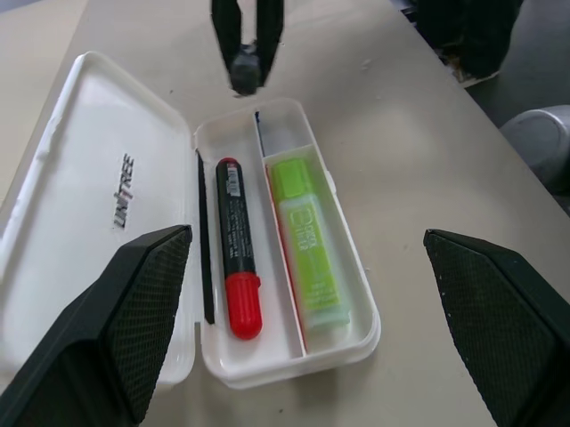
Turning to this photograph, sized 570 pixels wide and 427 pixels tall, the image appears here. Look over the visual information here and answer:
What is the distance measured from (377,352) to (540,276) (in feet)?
0.392

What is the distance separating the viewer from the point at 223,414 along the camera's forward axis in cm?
17.5

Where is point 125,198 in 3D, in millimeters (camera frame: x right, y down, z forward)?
(-78, -8, 172)

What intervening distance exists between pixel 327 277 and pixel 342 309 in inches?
0.71

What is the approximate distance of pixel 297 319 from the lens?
18.2cm

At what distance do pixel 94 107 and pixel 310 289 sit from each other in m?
0.144

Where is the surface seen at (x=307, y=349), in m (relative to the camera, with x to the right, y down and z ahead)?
(0.012, 0.068, 0.177)

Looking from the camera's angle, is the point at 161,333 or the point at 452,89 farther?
the point at 452,89

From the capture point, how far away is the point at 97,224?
0.498 feet

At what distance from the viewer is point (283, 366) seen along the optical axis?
0.171m

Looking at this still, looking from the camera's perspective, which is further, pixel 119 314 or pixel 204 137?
pixel 204 137

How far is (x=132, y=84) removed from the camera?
0.211m

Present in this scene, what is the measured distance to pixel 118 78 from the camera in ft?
0.665

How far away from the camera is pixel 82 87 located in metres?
0.174

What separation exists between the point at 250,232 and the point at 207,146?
8.3 cm

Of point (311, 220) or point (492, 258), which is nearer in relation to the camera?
point (492, 258)

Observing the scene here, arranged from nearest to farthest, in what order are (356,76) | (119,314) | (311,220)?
1. (119,314)
2. (311,220)
3. (356,76)

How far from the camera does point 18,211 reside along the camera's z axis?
0.402 ft

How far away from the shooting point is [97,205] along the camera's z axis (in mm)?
155

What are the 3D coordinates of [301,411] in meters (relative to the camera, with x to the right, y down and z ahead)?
(0.008, 0.095, 0.167)

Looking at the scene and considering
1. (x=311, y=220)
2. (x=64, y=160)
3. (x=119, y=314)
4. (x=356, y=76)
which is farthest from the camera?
(x=356, y=76)

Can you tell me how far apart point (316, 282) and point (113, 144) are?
0.414ft

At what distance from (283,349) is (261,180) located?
117 millimetres
